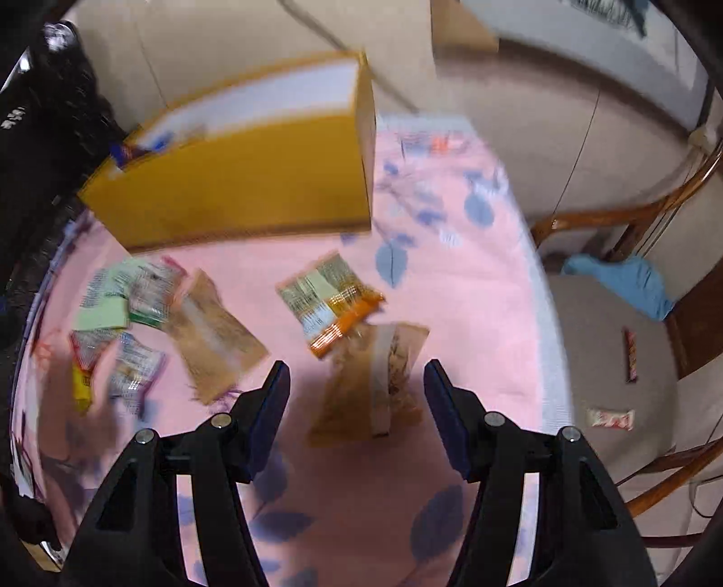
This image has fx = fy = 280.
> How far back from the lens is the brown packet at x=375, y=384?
6.4 in
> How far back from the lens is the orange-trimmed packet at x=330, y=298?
6.8 in
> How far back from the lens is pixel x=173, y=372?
7.5 in
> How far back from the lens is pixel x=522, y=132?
14.7 in
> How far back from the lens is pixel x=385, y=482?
5.5 in
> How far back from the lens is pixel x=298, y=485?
5.7 in
